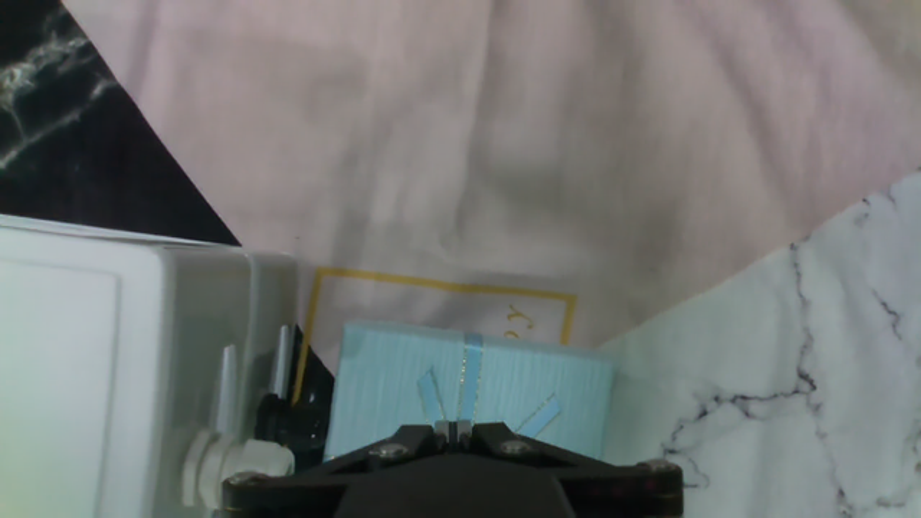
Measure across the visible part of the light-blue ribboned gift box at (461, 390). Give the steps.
Real size ≈ 15.0 cm
Edge pixels: (334, 390), (610, 390)
Size in pixels = 610 - 334 = 276 px
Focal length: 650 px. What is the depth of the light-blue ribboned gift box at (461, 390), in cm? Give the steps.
Distance from the camera = focal length * real size / size in pixels = 650 * 15.0 / 276 = 35.3 cm
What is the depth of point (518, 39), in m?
0.422
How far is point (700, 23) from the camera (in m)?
0.425
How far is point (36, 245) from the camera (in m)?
0.222
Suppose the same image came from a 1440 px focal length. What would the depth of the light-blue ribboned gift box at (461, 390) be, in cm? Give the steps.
Distance from the camera = focal length * real size / size in pixels = 1440 * 15.0 / 276 = 78.3 cm
